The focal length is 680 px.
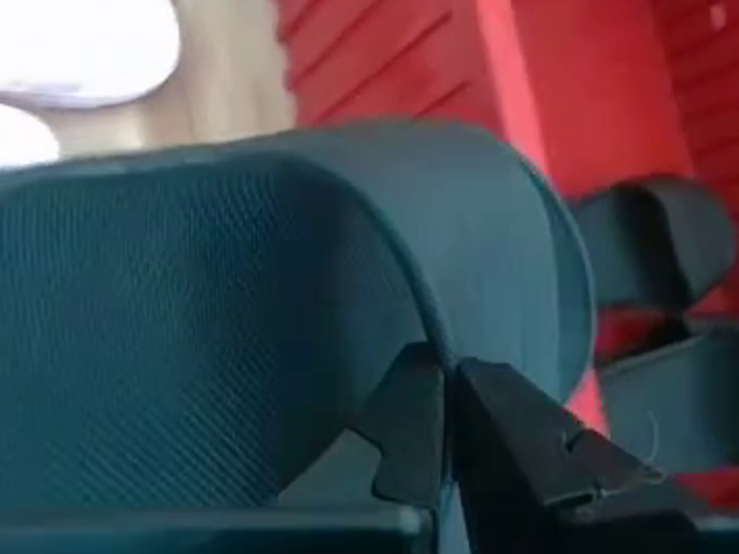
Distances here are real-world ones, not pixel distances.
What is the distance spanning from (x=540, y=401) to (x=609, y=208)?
0.480 m

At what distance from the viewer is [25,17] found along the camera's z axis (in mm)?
291

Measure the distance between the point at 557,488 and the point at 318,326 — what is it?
7.4 cm

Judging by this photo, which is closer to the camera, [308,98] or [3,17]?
[3,17]

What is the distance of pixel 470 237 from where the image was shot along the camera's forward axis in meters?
0.124

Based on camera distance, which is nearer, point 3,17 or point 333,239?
point 333,239

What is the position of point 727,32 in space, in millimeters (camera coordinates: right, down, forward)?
(314, -214, 573)

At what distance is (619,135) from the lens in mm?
581

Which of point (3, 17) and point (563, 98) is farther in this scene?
point (563, 98)

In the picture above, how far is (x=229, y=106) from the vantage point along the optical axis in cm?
40.2

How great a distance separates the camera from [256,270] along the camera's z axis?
0.134 metres

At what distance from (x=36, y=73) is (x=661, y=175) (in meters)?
0.459

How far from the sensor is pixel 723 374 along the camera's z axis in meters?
0.457

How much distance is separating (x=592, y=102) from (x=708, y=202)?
0.417 feet

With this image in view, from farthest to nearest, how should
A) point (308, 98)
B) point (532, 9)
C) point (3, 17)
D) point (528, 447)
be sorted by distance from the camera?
point (532, 9) > point (308, 98) > point (3, 17) > point (528, 447)

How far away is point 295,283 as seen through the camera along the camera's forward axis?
13.2 centimetres

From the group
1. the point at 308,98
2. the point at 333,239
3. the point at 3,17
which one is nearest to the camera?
the point at 333,239

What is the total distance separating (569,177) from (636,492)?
514 mm

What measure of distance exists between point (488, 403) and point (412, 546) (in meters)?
0.048

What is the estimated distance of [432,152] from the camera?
13.7 cm

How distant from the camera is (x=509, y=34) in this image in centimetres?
24.8

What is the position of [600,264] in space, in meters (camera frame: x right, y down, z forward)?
(0.176, -0.010, 0.509)

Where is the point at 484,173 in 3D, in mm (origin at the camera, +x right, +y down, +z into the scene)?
(24, -22, 140)
